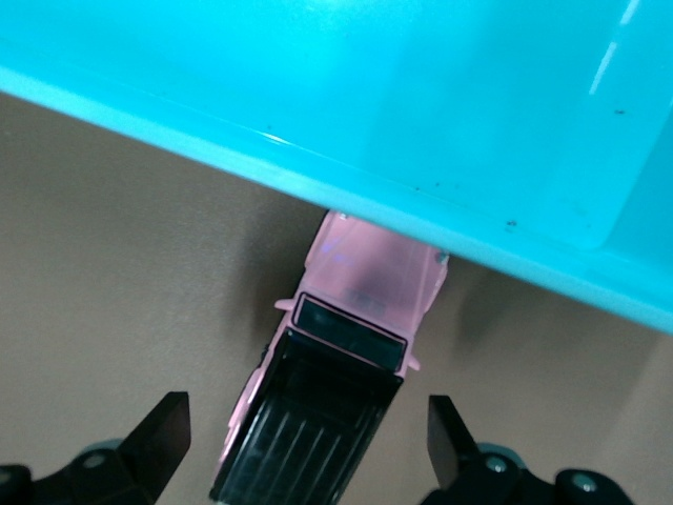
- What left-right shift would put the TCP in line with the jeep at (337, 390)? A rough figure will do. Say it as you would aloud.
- Right by one centimetre
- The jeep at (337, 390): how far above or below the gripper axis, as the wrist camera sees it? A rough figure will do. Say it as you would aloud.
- Up by two centimetres
